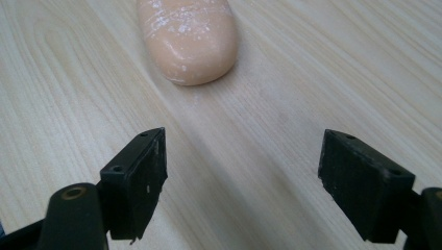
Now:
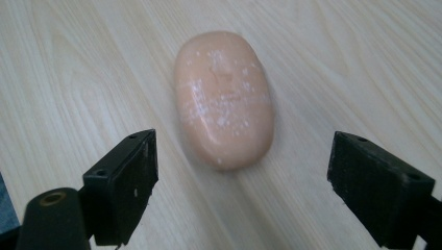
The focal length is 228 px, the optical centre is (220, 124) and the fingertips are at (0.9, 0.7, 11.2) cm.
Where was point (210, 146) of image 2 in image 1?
[172, 54]
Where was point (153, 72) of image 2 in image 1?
[118, 13]
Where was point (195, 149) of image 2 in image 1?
[158, 63]
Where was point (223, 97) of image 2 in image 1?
[183, 9]
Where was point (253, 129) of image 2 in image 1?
[215, 33]
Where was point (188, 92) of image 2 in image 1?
[148, 9]
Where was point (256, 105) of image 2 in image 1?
[217, 14]
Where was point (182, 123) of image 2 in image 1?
[146, 41]
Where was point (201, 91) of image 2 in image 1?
[162, 6]
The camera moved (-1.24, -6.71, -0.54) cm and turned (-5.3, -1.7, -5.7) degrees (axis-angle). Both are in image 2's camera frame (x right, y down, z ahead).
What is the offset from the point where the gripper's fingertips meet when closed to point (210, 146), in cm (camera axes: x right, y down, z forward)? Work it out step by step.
In image 1: (172, 54)
Lens distortion: small
Without the rotation = (172, 54) rotated by (5.3, 1.7, 5.7) degrees = (186, 26)
Disparity in y = 26 − 146 = -120 px
Pixels from centre = 26 − 124 = -98 px
Depth = (focal length × move down − pixels from centre × move ahead) / disparity = (228 × (-6.71) − (-98) × (-0.54)) / (-120) = (-1529.88 − 52.92) / (-120) = -1582.8 / (-120) = 13.2 cm
Right of the camera = (x − centre x) × depth / focal length = (210 − 220) × 13.2 / 228 = -0.6 cm
Down from the camera = (y − centre y) × depth / focal length = (146 − 124) × 13.2 / 228 = 1.3 cm
Offset = (right, down, depth) − fingertips = (-0.6, 1.3, 13.2) − (0.9, 0.7, 11.2) = (-1.5, 0.6, 2.0) cm
If I closed now, would that point be between the fingertips? no
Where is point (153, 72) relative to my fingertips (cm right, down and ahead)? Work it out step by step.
In image 1: (118, 13)
Lens distortion: small
Without the rotation = (118, 13) rotated by (5.3, 1.7, 5.7) degrees = (134, -23)
Disparity in y = -23 − 72 = -95 px
Pixels from centre = -23 − 124 = -147 px
Depth = (focal length × move down − pixels from centre × move ahead) / disparity = (228 × (-6.71) − (-147) × (-0.54)) / (-95) = (-1529.88 − 79.38) / (-95) = -1609.26 / (-95) = 16.9 cm
Right of the camera = (x − centre x) × depth / focal length = (153 − 220) × 16.9 / 228 = -5.0 cm
Down from the camera = (y − centre y) × depth / focal length = (72 − 124) × 16.9 / 228 = -3.9 cm
Offset = (right, down, depth) − fingertips = (-5.0, -3.9, 16.9) − (0.9, 0.7, 11.2) = (-5.9, -4.6, 5.7) cm
If I closed now, would that point be between the fingertips? no
